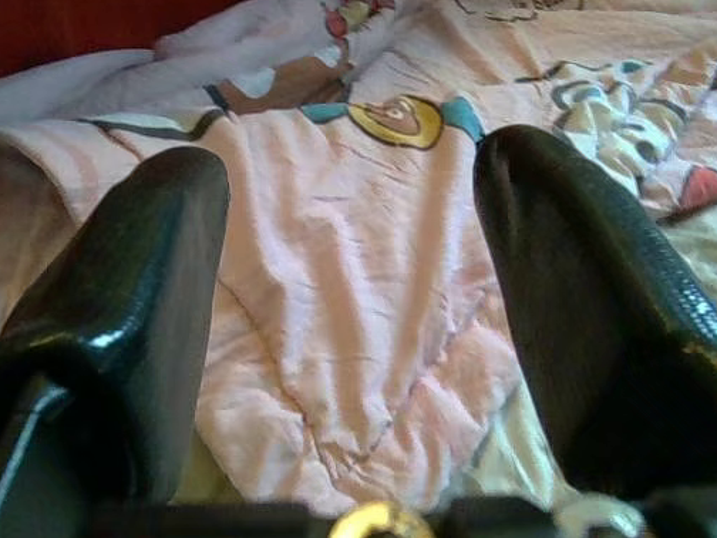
Less than 420 mm between the lens and the point at 26,227? Return a boolean. -> True
From where the camera stands, is the point at 689,222 or the point at 179,264 closer? Use a full sentence. -> Between the point at 689,222 and the point at 179,264, the one that comes first in depth is the point at 179,264.
Give me the range from the camera to the point at 487,49. Use a full sentence. -> Looking through the camera, the point at 487,49 is about 600 mm away.
how far between the point at 96,2 and the point at 179,264
Use a full sentence. -> The point at 179,264 lies at a distance from the point at 96,2 of about 477 mm.
